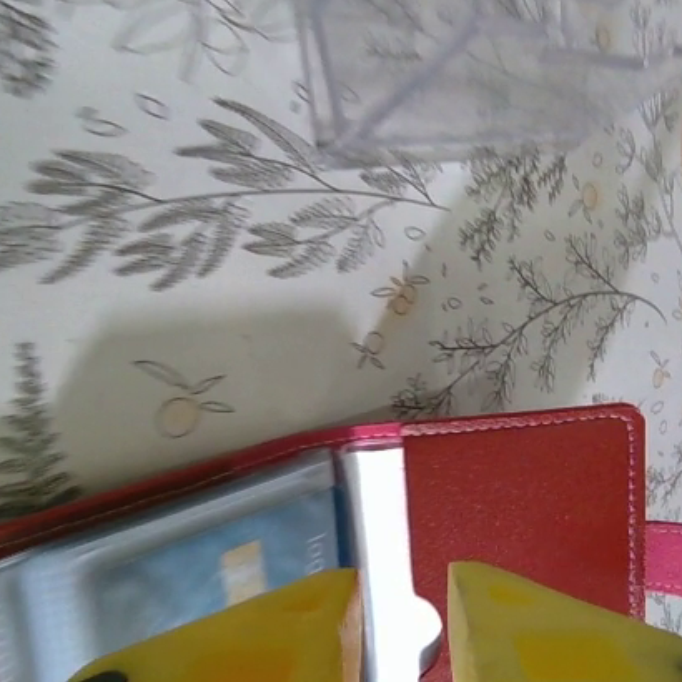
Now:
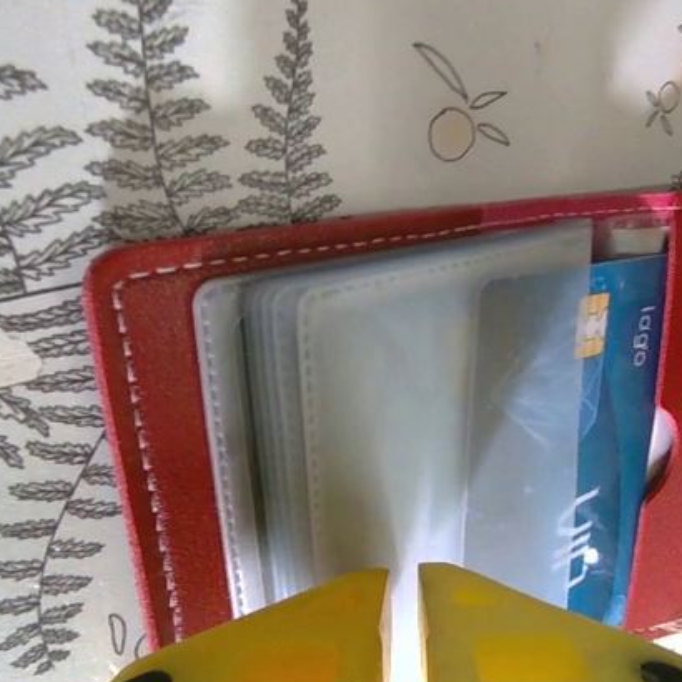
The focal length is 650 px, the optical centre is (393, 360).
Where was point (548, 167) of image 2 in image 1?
[272, 418]
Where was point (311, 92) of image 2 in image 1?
[47, 417]
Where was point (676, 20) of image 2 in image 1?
[367, 290]
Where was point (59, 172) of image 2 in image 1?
out of view
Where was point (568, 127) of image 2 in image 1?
[284, 386]
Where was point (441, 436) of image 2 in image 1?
hidden
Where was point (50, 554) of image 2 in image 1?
out of view
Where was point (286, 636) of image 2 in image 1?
on the gripper
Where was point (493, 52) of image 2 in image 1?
[206, 351]
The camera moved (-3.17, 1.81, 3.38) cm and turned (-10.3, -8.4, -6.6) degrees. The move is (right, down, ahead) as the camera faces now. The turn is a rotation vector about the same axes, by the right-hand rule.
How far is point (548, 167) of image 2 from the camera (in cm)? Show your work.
Same point in image 1: (272, 418)
Lens distortion: small
Without the rotation = (272, 418) rotated by (10.3, 8.4, 6.6) degrees = (370, 292)
Parallax in x = 370 - 548 = -178 px
Pixels from centre = 370 - 393 = -23 px
Depth = (focal length × move right - pixels from centre × move ahead) / parallax = (650 × (-3.17) - (-23) × 3.38) / (-178) = (-2060.5 - (-77.74)) / (-178) = -1982.76 / (-178) = 11.1 cm
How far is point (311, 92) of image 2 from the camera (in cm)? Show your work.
Same point in image 1: (47, 417)
Lens distortion: small
Without the rotation = (47, 417) rotated by (10.3, 8.4, 6.6) degrees = (162, 267)
Parallax in y = 267 - 92 = 175 px
Pixels from centre = 267 - 360 = -93 px
Depth = (focal length × move down - pixels from centre × move ahead) / parallax = (650 × 1.81 - (-93) × 3.38) / 175 = (1176.5 - (-314.34)) / 175 = 1490.84 / 175 = 8.5 cm
